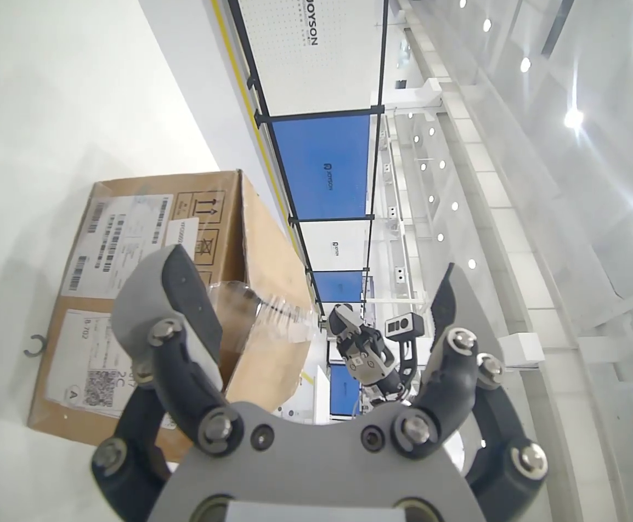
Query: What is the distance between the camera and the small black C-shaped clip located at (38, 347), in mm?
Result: 213
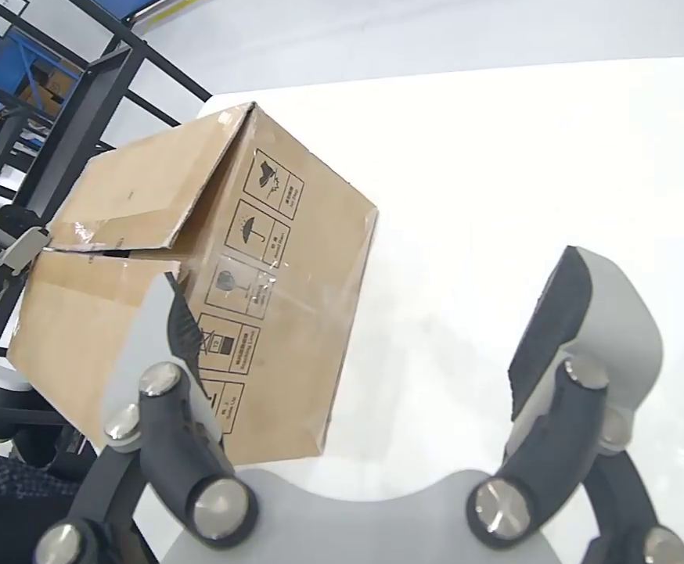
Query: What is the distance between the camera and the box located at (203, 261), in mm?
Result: 239
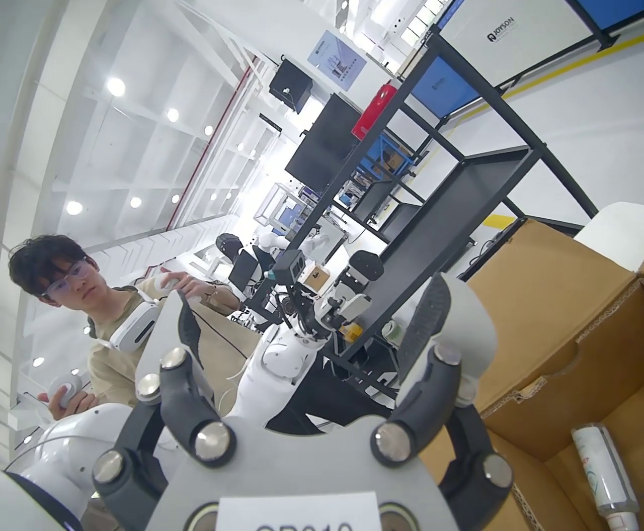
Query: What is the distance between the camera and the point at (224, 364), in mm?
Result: 749
